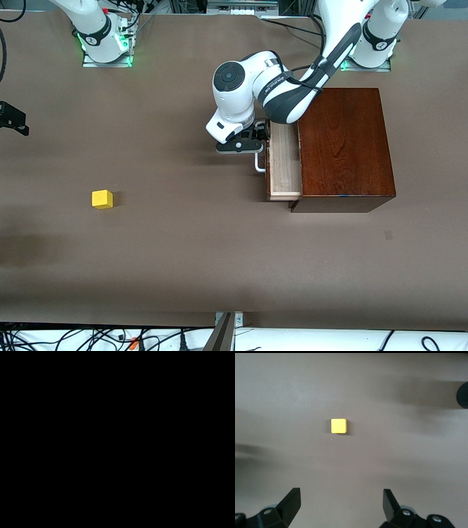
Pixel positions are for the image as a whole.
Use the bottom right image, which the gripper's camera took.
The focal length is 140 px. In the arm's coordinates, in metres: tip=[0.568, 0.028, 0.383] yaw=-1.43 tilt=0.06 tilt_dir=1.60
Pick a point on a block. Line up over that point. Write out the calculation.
Block: at (339, 426)
Going straight down, the gripper lands at: (354, 445)
Gap right in the picture: about -0.050 m
Gap up in the picture: about 0.076 m
Picture right, in the arm's axes = (cos(yaw), sin(yaw)) = (cos(-1.43), sin(-1.43)) = (0.140, -0.990)
Picture up, in the arm's axes = (-sin(yaw), cos(yaw)) = (0.990, 0.140)
Move = gap right * picture right + gap up * picture up = -0.050 * (0.140, -0.990) + 0.076 * (0.990, 0.140) = (0.068, 0.060) m
Target = tip + move = (0.568, 0.028) + (0.068, 0.060) = (0.636, 0.088) m
Distance to move = sqrt(0.068^2 + 0.060^2) = 0.091 m
Lined up before moving (within 0.02 m)? 0.091 >= 0.02, so no
